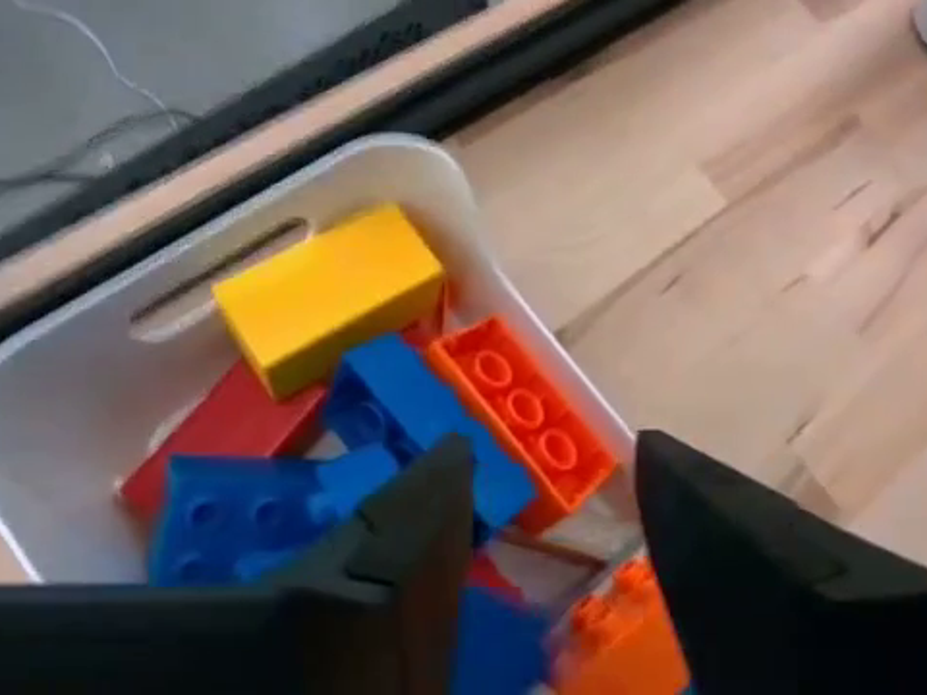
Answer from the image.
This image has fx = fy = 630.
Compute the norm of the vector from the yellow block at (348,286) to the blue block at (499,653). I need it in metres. I get 0.11 m.
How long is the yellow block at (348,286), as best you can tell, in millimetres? It comes to about 60 mm.
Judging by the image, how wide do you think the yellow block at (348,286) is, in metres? Looks like 0.03 m.
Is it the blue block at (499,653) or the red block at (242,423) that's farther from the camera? The red block.
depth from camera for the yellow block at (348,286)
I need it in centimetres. That's 18 cm.
